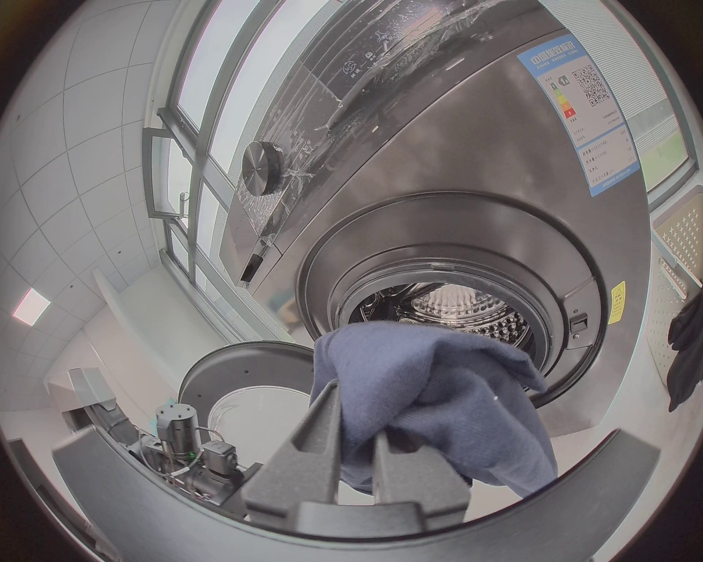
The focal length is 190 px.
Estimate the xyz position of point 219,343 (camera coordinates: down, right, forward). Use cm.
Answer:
(121.6, -256.0, 311.6)

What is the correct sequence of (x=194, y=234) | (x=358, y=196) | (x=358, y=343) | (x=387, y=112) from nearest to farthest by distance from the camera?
(x=358, y=343) < (x=387, y=112) < (x=358, y=196) < (x=194, y=234)

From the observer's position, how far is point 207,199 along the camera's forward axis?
151.0cm

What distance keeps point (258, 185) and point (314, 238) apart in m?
0.087

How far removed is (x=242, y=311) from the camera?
249.0cm

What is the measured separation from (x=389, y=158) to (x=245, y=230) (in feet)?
0.745

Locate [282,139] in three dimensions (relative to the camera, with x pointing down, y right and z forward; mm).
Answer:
(-136, -67, 152)

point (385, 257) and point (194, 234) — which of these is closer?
point (385, 257)

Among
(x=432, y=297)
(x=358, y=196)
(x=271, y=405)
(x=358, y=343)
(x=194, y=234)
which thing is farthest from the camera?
(x=194, y=234)

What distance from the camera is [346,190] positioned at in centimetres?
16.2

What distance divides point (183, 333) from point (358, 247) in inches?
161.15

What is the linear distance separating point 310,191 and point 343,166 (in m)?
0.044

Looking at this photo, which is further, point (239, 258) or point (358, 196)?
point (239, 258)

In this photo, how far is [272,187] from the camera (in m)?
0.184

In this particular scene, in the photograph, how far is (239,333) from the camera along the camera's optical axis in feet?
10.922

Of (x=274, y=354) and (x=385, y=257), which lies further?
(x=274, y=354)

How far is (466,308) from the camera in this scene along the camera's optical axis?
0.498 meters

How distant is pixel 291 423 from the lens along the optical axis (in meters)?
0.296

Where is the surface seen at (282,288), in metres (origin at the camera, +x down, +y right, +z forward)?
(0.013, -0.118, 0.313)

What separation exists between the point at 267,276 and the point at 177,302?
4.034 metres

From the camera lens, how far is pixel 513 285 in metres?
0.145

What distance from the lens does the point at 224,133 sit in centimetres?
103.8

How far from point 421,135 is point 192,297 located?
4.280 meters
